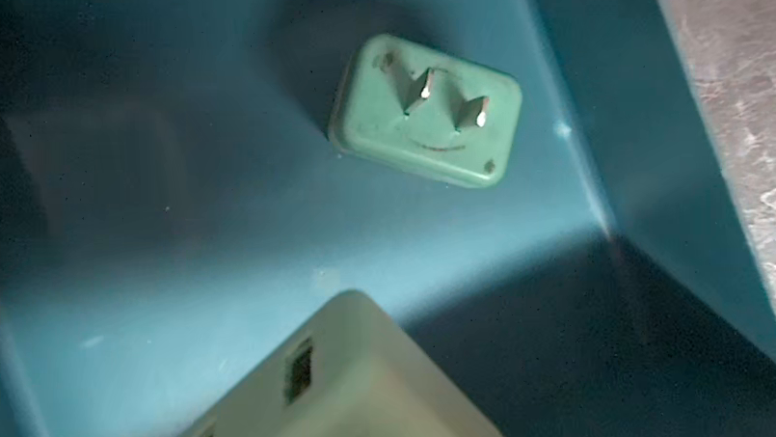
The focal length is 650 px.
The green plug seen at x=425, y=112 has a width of 1 in.
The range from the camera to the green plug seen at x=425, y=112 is 6 in.
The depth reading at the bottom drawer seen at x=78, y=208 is 7 in.
